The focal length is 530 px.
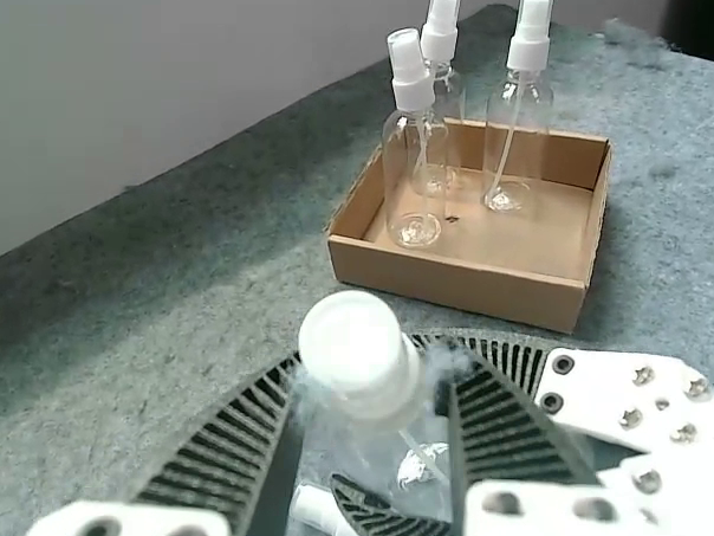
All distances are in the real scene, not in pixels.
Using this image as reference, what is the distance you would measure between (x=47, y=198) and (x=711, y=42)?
1269 millimetres

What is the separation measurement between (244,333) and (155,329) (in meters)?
0.061

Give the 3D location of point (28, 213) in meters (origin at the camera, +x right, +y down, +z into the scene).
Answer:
(-0.257, -0.043, 0.417)

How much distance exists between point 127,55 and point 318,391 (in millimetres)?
394

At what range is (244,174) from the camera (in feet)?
1.516

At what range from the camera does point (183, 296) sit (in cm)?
36.7

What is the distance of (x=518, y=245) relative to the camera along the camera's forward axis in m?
0.370

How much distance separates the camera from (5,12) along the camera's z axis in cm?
34.5

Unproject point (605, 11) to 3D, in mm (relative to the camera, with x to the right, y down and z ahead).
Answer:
(408, -421, 885)

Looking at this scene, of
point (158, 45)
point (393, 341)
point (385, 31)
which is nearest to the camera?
point (393, 341)

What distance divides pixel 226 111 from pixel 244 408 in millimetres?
436

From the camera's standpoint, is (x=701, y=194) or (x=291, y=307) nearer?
(x=291, y=307)

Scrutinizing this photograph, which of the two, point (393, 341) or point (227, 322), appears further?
point (227, 322)

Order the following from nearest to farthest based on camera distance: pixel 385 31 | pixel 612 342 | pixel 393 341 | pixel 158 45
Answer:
pixel 393 341
pixel 612 342
pixel 158 45
pixel 385 31

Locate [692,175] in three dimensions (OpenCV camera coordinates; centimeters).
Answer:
(25.3, -6.9, 40.7)

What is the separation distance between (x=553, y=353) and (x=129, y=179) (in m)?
0.421

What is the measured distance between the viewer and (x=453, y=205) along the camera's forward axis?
1.337 ft

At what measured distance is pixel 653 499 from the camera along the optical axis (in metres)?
0.098

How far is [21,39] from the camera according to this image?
358 millimetres

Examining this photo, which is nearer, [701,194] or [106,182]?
[701,194]

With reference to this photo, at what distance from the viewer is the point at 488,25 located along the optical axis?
0.629 m

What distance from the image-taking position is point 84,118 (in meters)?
0.411

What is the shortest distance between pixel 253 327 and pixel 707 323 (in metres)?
0.272
